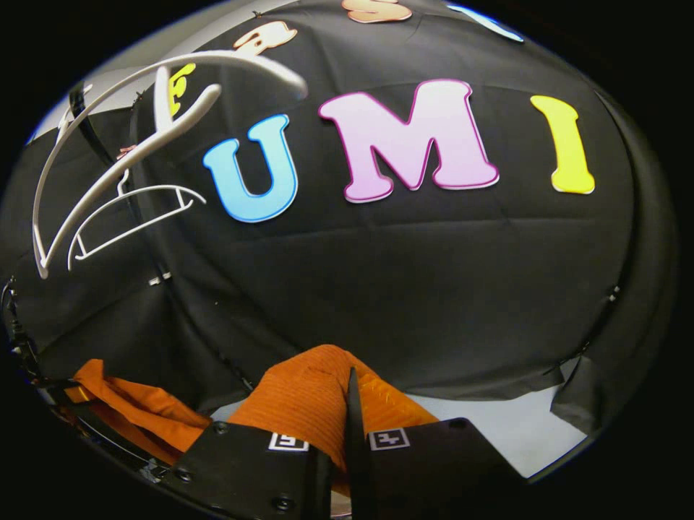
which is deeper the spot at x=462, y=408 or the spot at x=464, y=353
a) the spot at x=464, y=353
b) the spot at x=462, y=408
b) the spot at x=462, y=408
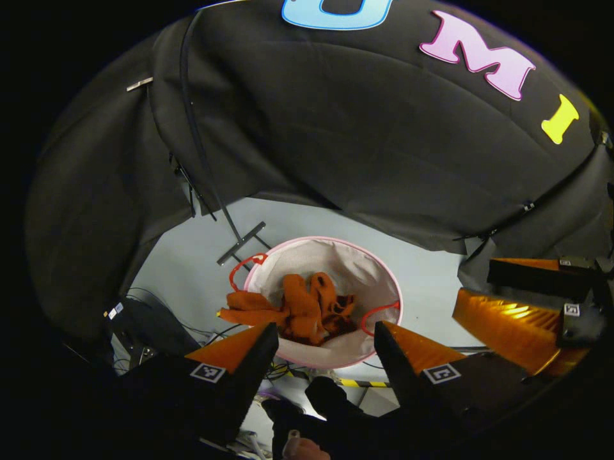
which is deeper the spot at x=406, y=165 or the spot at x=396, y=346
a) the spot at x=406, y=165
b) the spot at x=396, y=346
a) the spot at x=406, y=165
